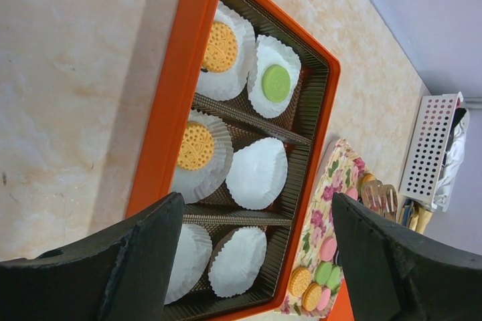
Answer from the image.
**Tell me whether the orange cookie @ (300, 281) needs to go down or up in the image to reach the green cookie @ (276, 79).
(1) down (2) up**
(2)

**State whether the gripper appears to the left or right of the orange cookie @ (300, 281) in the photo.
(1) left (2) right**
(1)

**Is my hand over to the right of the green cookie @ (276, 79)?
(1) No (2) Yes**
(1)

